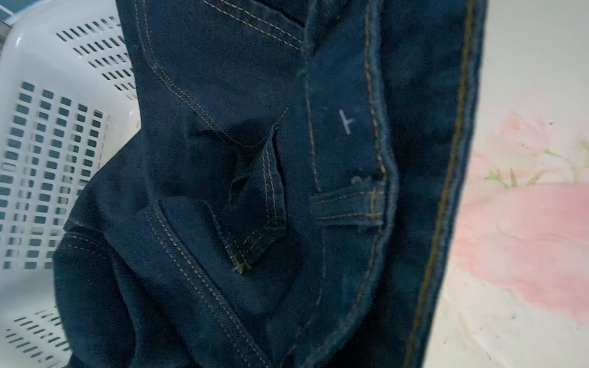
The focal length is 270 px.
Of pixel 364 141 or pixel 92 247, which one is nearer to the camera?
pixel 364 141

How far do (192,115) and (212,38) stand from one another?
0.177ft

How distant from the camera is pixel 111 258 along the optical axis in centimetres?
14.6

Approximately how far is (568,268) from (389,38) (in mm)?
182

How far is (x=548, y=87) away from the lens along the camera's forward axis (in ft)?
0.584

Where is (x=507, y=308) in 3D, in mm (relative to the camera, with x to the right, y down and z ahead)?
(135, 73, 159)

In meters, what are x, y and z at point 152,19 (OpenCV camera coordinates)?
(-0.086, -0.092, 0.172)

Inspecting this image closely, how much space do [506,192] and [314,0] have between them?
171mm

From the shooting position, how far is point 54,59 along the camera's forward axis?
10.40 inches

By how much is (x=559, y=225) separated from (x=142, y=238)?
0.243m

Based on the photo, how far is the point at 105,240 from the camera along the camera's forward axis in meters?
0.156

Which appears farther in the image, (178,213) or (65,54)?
(65,54)

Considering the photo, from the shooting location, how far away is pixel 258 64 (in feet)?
0.544

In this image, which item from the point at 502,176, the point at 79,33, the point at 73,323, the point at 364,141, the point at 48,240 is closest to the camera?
the point at 364,141

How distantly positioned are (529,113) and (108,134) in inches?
15.51

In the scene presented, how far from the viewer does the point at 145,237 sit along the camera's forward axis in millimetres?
139

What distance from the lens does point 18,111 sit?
0.260 m

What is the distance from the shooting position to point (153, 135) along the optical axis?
196 mm

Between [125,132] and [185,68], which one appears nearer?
[185,68]

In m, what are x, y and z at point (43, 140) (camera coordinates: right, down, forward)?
(-0.250, -0.040, 0.277)

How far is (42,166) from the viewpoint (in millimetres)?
278

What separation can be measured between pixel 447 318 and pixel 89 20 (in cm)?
34.2

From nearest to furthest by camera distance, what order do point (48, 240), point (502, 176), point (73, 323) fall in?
point (73, 323)
point (502, 176)
point (48, 240)
